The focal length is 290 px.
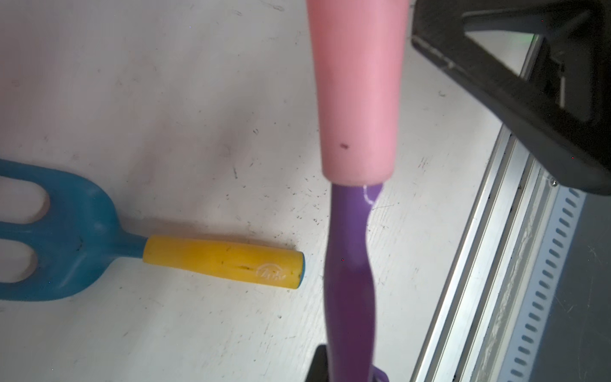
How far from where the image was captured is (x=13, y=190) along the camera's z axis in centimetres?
20.0

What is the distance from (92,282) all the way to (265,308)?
10.8cm

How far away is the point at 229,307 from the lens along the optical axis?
221 millimetres

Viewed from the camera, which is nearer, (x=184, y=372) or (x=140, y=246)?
(x=140, y=246)

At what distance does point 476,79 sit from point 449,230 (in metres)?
0.21

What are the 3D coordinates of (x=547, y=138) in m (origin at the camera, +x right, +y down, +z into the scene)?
(0.074, -0.015, 0.080)

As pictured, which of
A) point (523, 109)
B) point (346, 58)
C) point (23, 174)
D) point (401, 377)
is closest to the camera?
point (346, 58)

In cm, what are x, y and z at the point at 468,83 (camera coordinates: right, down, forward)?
(4.7, -2.9, 7.8)

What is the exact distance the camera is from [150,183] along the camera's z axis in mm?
212

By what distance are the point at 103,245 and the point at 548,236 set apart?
0.39m

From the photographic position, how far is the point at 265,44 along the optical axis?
225mm

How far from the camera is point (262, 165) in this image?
224mm

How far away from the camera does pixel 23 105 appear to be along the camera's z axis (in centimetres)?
20.0

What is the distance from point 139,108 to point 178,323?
0.14 m

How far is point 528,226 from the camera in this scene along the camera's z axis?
271mm

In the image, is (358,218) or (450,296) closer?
(358,218)

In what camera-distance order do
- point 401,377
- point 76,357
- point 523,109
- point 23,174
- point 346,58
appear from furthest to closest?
point 401,377, point 76,357, point 23,174, point 523,109, point 346,58

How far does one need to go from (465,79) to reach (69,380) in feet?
0.89

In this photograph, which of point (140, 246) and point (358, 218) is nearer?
point (358, 218)

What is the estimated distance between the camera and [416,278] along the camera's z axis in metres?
0.25

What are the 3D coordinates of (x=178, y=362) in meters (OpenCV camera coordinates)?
(-0.086, 0.112, 0.215)

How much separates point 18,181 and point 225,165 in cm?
11.7

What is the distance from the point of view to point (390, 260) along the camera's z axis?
245mm
